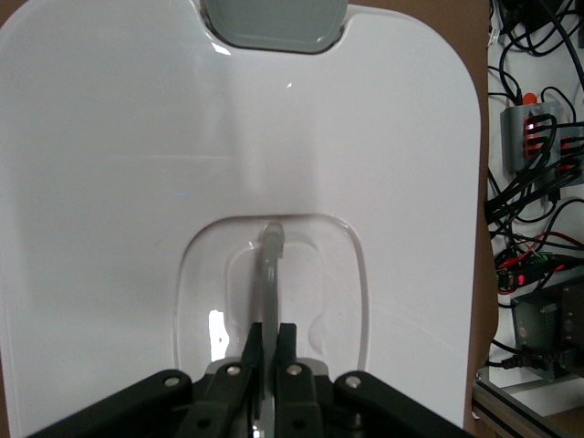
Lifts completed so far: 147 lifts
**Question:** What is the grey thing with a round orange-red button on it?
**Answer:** It looks like a power strip with many black cords plugged into it.

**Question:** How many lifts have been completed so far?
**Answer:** 147 lifts

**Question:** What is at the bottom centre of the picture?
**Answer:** It is a black robot gripper with two fingers.

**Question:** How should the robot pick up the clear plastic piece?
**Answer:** Grip its raised handle gently and lift straight up.

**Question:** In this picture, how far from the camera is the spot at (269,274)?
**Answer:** Roughly 14.9 cm from the viewpoint.

